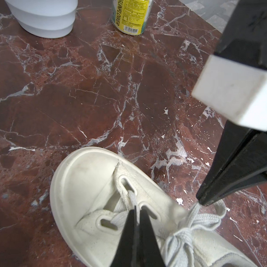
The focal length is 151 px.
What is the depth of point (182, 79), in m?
0.331
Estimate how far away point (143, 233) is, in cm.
7.3
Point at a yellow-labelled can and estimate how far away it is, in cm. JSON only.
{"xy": [129, 15], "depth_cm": 30.8}
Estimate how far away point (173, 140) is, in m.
0.256
